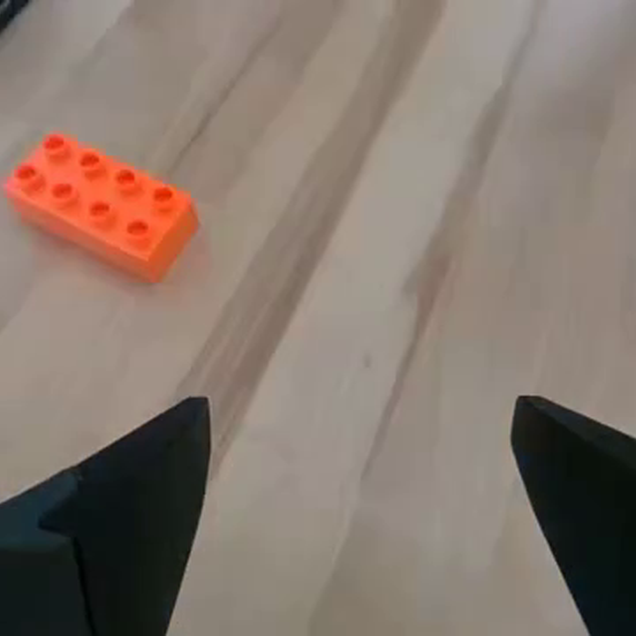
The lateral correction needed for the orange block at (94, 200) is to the left.
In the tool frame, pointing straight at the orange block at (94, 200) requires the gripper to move up.
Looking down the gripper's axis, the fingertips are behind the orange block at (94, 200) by 111 mm.
